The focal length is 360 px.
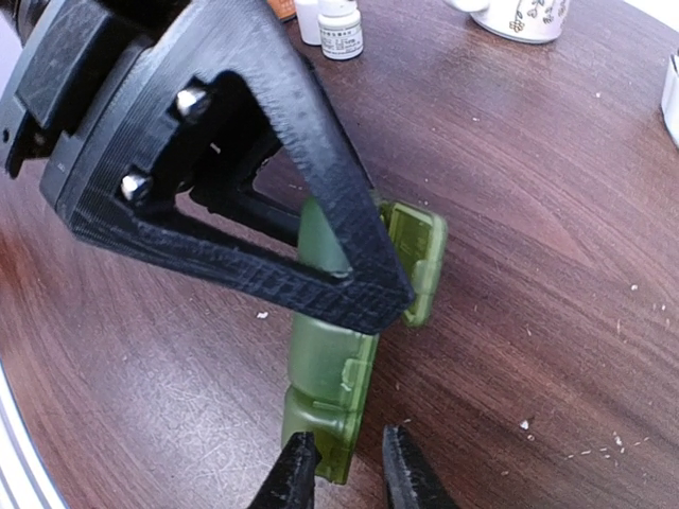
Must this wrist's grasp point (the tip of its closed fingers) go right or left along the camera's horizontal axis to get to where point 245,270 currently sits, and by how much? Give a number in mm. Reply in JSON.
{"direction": "left", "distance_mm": 23}

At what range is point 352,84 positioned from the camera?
0.22 meters

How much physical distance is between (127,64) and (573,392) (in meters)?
0.18

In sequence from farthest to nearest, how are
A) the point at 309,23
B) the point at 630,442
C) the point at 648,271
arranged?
the point at 309,23, the point at 648,271, the point at 630,442

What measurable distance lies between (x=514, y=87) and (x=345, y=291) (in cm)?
21.0

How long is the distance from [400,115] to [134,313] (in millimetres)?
185

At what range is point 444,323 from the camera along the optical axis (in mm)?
145

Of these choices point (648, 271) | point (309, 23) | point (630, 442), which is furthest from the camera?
point (309, 23)

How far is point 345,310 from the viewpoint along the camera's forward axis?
0.258 ft

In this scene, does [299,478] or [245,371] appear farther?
[245,371]

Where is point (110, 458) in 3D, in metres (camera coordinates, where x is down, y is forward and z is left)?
(0.099, 0.127, 0.112)

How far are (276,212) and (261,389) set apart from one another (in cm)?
7.3

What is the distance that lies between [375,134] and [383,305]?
0.14 metres

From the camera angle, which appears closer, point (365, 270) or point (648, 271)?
point (365, 270)

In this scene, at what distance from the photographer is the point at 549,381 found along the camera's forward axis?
0.13 metres

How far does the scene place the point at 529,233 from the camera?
0.16m

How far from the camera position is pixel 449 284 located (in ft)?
0.50

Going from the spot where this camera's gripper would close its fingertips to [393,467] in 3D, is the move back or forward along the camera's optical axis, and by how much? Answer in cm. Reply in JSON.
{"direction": "back", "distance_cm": 1.9}

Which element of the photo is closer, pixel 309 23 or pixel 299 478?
pixel 299 478

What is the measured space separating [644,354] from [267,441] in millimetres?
175

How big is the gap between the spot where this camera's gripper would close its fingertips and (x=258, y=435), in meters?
0.06

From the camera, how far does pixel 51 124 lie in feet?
0.17

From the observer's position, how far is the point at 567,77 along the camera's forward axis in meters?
0.21

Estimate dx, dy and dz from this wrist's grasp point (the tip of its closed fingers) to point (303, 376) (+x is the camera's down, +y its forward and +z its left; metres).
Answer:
(-0.021, 0.000, 0.013)

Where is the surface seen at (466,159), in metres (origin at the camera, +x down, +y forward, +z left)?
(-0.050, 0.182, -0.065)

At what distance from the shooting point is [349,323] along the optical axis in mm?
80

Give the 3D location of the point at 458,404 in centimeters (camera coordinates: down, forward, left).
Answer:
(6.0, 12.9, -4.5)
